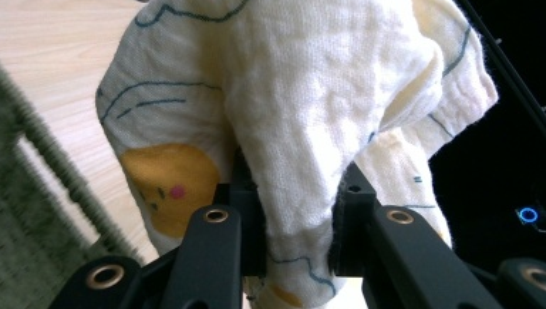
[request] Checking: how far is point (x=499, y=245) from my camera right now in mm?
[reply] 1424
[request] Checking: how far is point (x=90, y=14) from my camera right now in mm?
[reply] 373
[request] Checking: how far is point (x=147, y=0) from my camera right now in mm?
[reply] 464
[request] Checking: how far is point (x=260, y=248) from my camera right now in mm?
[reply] 82
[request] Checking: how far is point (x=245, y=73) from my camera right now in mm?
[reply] 74
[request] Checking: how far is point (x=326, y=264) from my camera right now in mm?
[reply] 83
